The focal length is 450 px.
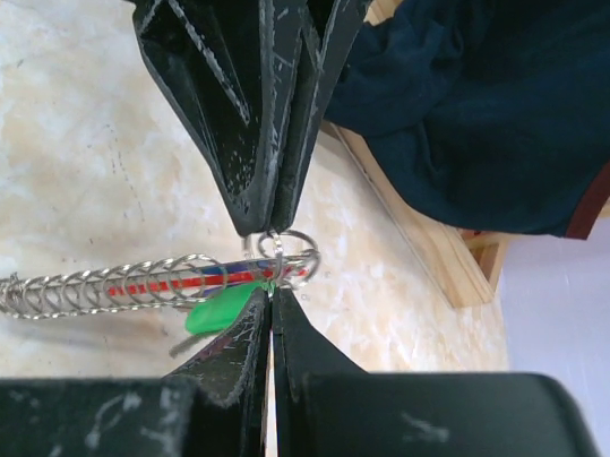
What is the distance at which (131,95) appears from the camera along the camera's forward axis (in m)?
0.306

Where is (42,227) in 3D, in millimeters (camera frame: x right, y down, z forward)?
(-148, 0, 242)

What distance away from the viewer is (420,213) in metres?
0.452

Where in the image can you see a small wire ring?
[289, 255]

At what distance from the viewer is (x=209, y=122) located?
15.0 cm

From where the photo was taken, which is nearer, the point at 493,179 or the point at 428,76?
the point at 493,179

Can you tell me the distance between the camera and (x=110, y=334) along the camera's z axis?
252mm

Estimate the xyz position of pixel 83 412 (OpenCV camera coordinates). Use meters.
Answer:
(-0.016, 0.013, 0.031)

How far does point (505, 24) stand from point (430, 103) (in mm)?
109

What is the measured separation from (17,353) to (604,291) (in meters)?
0.625

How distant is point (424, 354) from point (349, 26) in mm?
403

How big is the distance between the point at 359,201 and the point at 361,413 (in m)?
0.432

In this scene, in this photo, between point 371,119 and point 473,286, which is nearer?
point 371,119

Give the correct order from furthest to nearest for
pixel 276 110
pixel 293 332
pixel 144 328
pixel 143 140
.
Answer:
1. pixel 143 140
2. pixel 144 328
3. pixel 276 110
4. pixel 293 332

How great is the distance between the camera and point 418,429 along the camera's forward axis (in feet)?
0.105

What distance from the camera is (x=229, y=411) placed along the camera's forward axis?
3.2 centimetres

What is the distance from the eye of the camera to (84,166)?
268 mm

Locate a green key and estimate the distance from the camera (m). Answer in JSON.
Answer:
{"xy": [215, 311], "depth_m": 0.169}

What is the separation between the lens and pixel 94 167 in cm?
27.3
